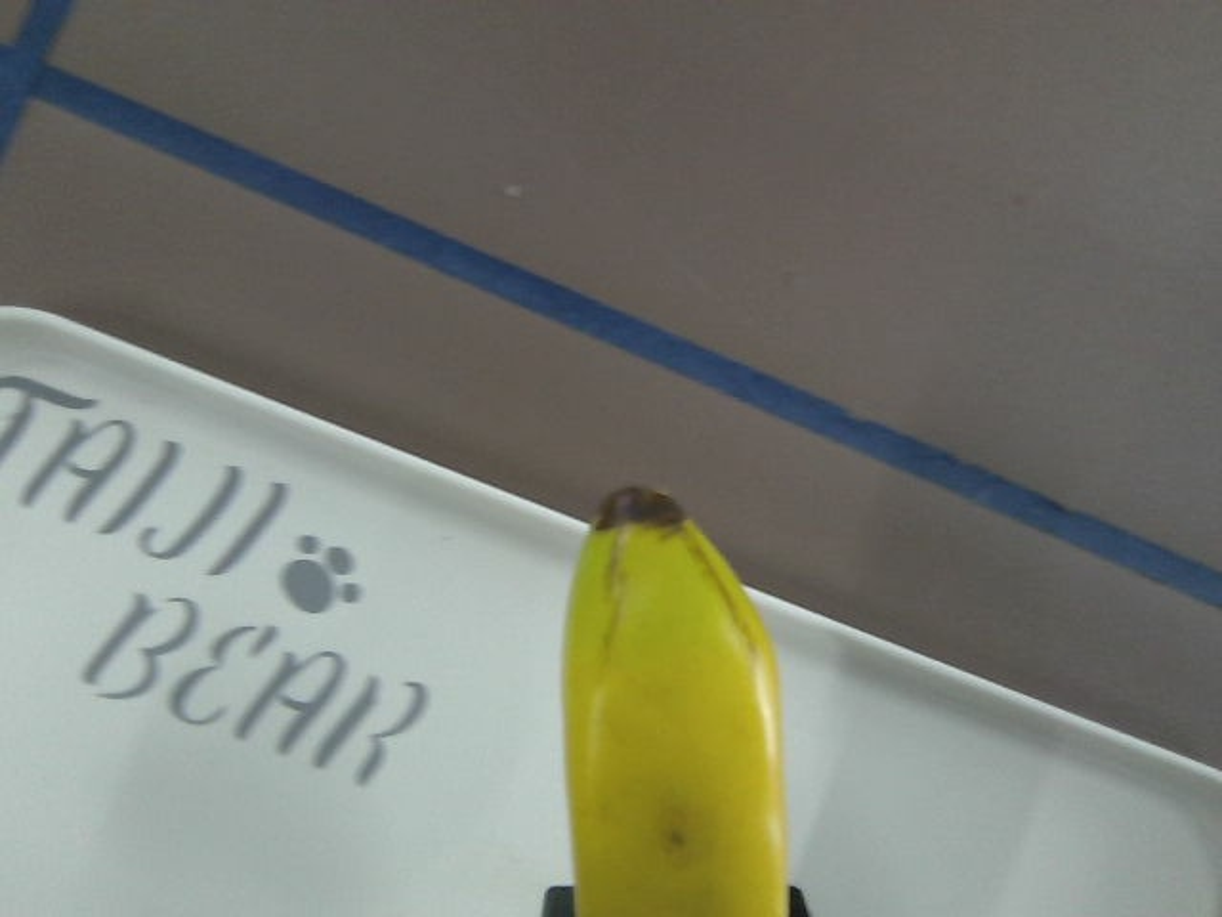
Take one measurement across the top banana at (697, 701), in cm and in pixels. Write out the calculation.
Physical size ≈ 3.3 cm
Opposite edges: (566, 708), (778, 698)
Size in the image = √((778 − 566)² + (708 − 698)²) = 212 px
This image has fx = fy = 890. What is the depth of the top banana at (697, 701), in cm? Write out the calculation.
Depth = focal length × physical size / size in the image = 890 × 3.3 / 212 = 13.9 cm
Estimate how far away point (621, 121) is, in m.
0.243
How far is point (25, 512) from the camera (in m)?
0.222
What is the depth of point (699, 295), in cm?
24.3
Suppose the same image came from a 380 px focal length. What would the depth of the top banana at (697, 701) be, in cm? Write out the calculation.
Depth = focal length × physical size / size in the image = 380 × 3.3 / 212 = 5.9 cm
